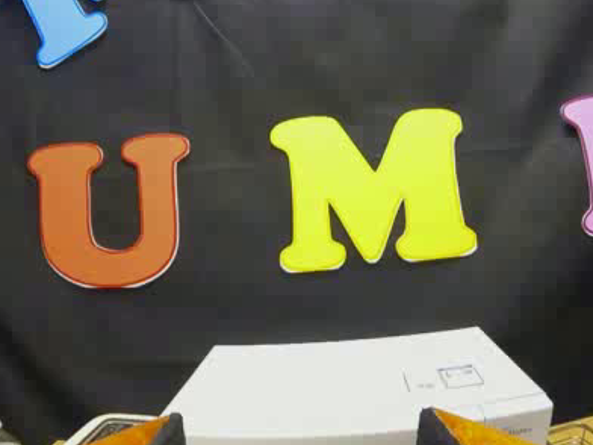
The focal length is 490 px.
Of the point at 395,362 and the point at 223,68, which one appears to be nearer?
the point at 395,362

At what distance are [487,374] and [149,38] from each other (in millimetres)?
806

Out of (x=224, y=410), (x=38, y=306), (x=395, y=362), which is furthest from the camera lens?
(x=38, y=306)

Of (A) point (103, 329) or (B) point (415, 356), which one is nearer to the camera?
(B) point (415, 356)

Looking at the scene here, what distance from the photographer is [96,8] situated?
2.585ft

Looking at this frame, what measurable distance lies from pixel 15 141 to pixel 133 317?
420 millimetres

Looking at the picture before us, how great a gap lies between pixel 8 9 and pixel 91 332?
0.743m

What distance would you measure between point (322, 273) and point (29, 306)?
52.4 cm

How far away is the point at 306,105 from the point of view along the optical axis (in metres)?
0.803

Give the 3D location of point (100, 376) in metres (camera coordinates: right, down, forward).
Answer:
(-0.343, 0.307, 0.760)

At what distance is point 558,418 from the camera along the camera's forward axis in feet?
2.483

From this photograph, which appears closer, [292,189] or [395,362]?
[395,362]

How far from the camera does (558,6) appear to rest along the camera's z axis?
770mm

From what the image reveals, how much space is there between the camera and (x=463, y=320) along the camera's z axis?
0.788 m

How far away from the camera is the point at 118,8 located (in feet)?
2.595

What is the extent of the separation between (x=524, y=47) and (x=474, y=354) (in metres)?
0.646

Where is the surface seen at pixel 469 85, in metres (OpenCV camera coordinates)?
(0.311, -0.278, 0.797)

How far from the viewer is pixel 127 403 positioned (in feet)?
2.489

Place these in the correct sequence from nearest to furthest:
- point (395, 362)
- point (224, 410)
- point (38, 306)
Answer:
point (224, 410), point (395, 362), point (38, 306)

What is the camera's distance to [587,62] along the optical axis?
30.24 inches

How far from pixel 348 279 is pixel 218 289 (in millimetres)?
218

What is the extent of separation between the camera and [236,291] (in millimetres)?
794

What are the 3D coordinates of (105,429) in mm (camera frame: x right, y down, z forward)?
(-247, 302, 536)
